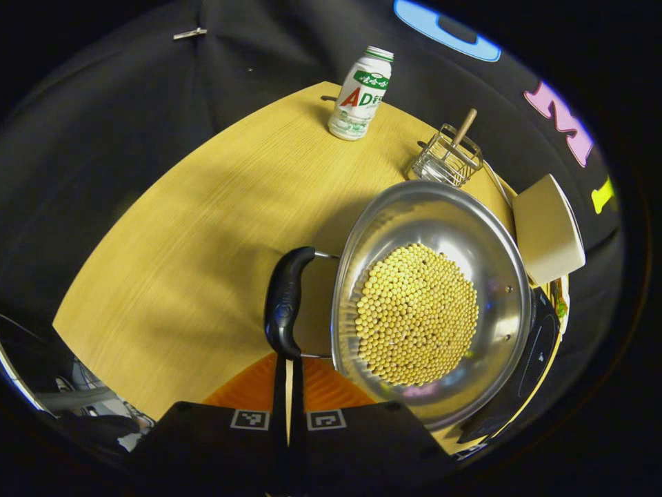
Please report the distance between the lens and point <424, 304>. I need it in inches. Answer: Depth: 8.7 in.
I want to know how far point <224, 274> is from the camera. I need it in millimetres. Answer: Maybe 173 mm.
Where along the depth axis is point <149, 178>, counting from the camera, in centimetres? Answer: I'd say 39.6 cm.
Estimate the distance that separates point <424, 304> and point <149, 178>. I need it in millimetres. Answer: Somewhere around 648 mm.
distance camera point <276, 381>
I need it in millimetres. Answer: Point <276, 381> sits about 91 mm away.
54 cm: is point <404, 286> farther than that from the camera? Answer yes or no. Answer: No.
